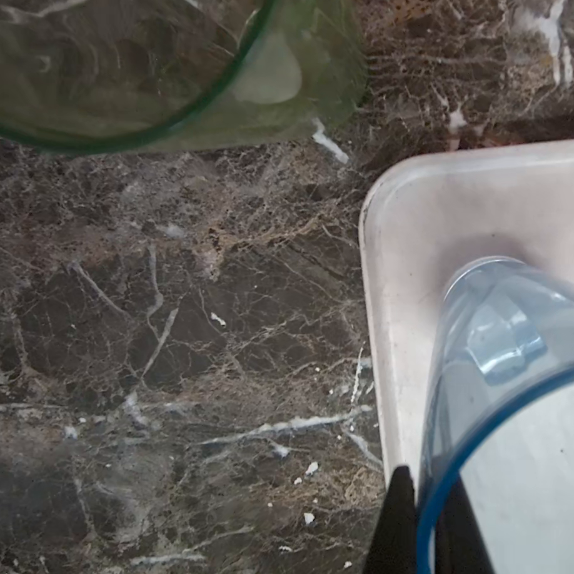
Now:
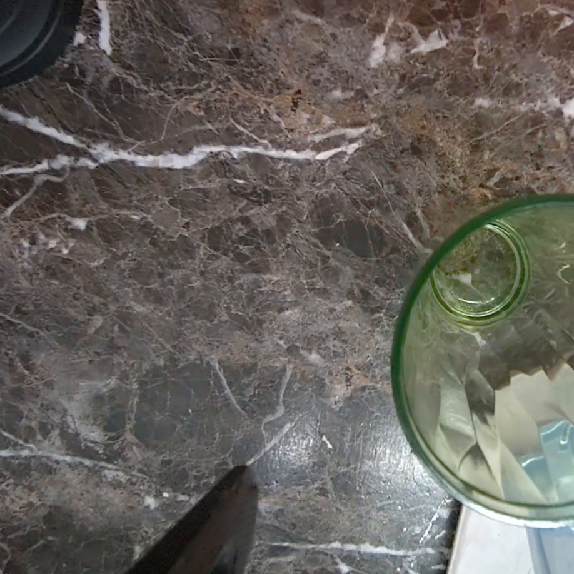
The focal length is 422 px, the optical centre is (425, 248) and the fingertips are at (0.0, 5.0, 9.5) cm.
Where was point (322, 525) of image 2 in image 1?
[245, 410]
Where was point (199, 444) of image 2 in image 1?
[94, 358]
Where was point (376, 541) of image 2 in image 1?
[306, 412]
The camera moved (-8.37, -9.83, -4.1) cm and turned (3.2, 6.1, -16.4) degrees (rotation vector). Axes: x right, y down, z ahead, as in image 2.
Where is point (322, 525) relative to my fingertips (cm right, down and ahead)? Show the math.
Same point in image 1: (245, 410)
Lens distortion: small
Corrected for the turn = (245, 410) rotated by (-3.2, -6.1, 16.4) degrees = (139, 379)
Disparity in x = 139 - 322 = -183 px
Pixels from centre = 139 - 425 = -286 px
Depth = (focal length * move right - pixels from centre * move ahead) / disparity = (422 * (-8.37) - (-286) * (-4.1)) / (-183) = (-3532.14 - 1172.6) / (-183) = -4704.74 / (-183) = 25.7 cm
Right of the camera ≈ -6.2 cm
Down from the camera ≈ 15.8 cm
From the fingertips = (right, down, depth) - fingertips = (-6.2, 15.8, 25.7) - (0.0, 5.0, 9.5) = (-6.2, 10.8, 16.2) cm
Would closing now pinch that exact spot? no
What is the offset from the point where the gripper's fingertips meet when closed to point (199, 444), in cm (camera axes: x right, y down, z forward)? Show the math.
Same point in image 1: (94, 358)
Lens distortion: small
Corrected for the turn = (94, 358) rotated by (-3.2, -6.1, 16.4) degrees = (-13, 279)
Disparity in x = -13 - 199 = -212 px
Pixels from centre = -13 - 425 = -438 px
Depth = (focal length * move right - pixels from centre * move ahead) / disparity = (422 * (-8.37) - (-438) * (-4.1)) / (-212) = (-3532.14 - 1795.8) / (-212) = -5327.94 / (-212) = 25.1 cm
Right of the camera ≈ -13.5 cm
Down from the camera ≈ 10.9 cm
From the fingertips = (right, down, depth) - fingertips = (-13.5, 10.9, 25.1) - (0.0, 5.0, 9.5) = (-13.5, 5.9, 15.6) cm
Would closing now pinch that exact spot? no
